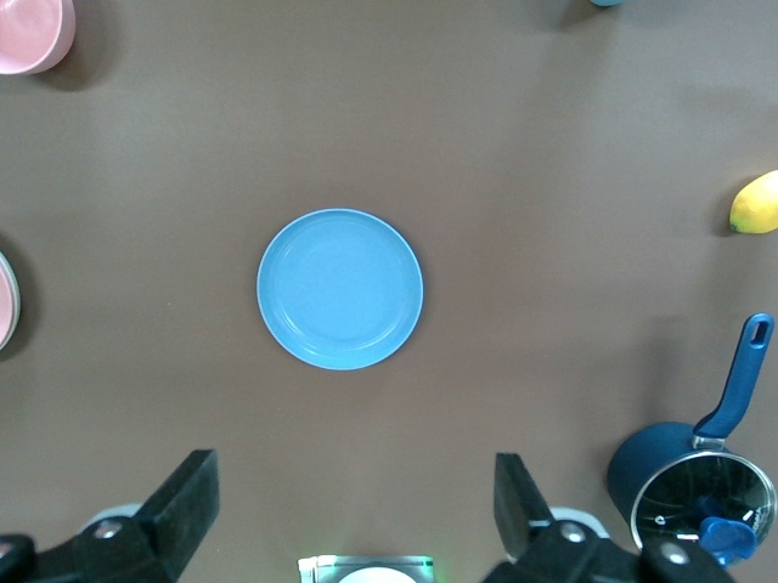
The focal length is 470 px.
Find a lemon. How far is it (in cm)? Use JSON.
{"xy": [755, 205], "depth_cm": 52.2}
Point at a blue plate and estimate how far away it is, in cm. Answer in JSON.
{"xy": [338, 278], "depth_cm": 57.9}
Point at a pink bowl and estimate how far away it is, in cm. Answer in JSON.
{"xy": [37, 27], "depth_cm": 52.1}
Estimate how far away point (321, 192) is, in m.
0.56
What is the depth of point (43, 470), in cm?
65.5
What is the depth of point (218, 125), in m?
0.55
